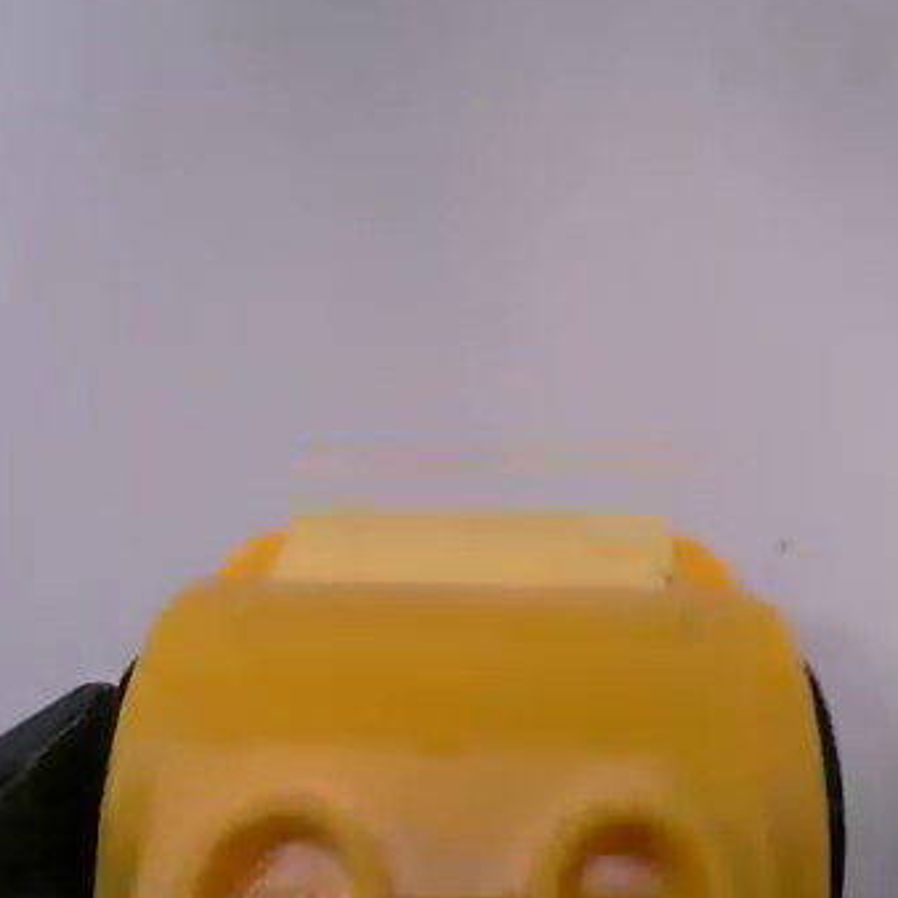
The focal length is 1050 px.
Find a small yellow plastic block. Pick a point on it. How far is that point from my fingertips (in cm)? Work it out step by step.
Where the fingertips would meet: at (555, 739), depth ≈ 9.5 cm
Small yellow plastic block: at (429, 750), depth ≈ 6.2 cm
Forward = object depth - fingertip depth = 6.2 - 9.5 = -3.3 cm
Right of the fingertips ≈ -0.8 cm
Down from the fingertips ≈ -1.1 cm
Distance = sqrt(forward^2 + right^2 + down^2) = sqrt((-3.3)^2 + (-0.8)^2 + (-1.1)^2) = 3.6 cm
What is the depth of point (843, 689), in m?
0.118
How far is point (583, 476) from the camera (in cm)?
13.3
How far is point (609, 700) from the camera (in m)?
0.065
